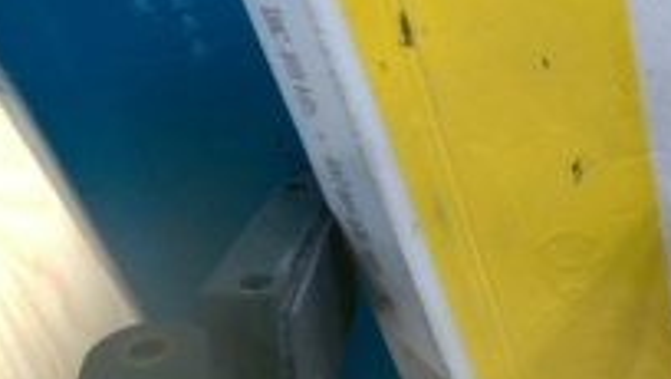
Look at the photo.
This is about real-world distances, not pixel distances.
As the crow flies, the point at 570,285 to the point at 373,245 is 0.02 m.
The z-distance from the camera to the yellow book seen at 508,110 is 0.07 m.
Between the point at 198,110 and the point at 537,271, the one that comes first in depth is the point at 537,271.
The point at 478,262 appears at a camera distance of 0.07 m.
